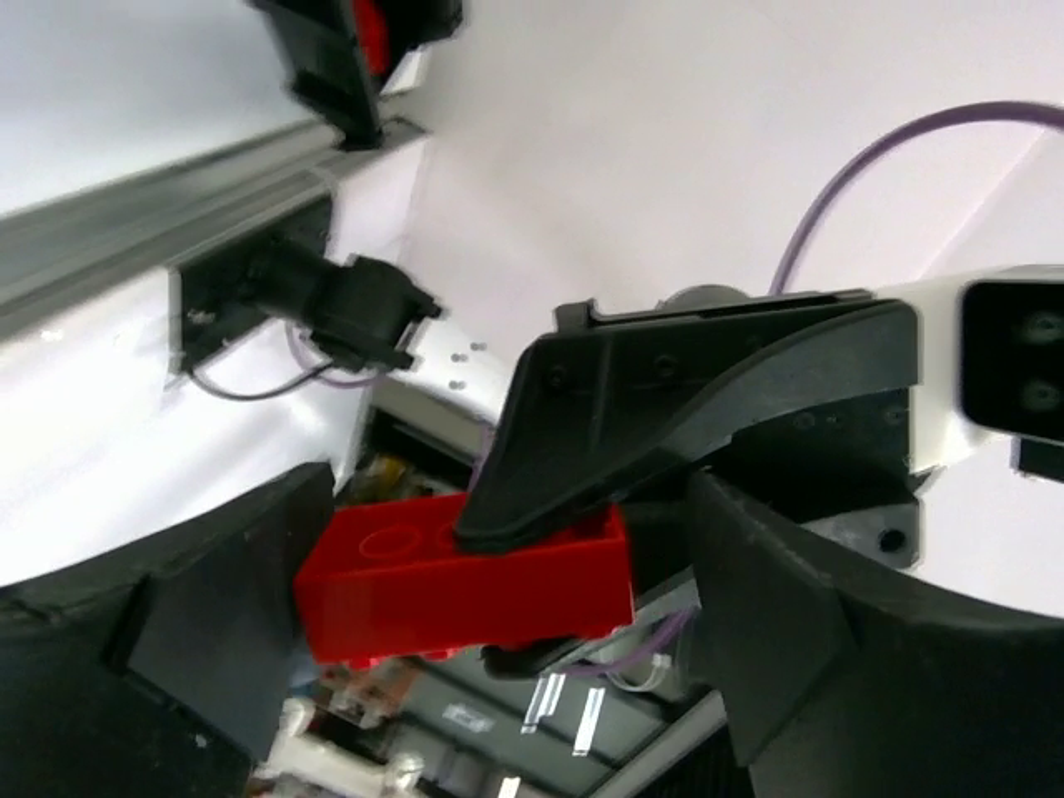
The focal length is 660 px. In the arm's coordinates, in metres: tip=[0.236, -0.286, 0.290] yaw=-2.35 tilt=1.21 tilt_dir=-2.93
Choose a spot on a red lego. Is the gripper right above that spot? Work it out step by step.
Red lego: at (386, 589)
Going straight down, the gripper lands at: (498, 474)
Offset right in the picture ≈ -0.030 m
Offset up in the picture ≈ 0.023 m, after correcting for the viewing angle (in raw pixels, the point is below the landing spot)
Picture right, in the arm's axes = (cos(yaw), sin(yaw)) = (cos(-2.35), sin(-2.35)) = (-0.703, -0.711)
Picture up, in the arm's axes = (-sin(yaw), cos(yaw)) = (0.711, -0.703)
Move = offset right · picture right + offset up · picture up = -0.030 · (-0.703, -0.711) + 0.023 · (0.711, -0.703) = (0.037, 0.005) m
Target = tip + move = (0.236, -0.286) + (0.037, 0.005) = (0.273, -0.281) m
Length of the move = √(0.037² + 0.005²) = 0.037 m
Lined up (within 0.02 m)? 0.037 ≥ 0.02, so no
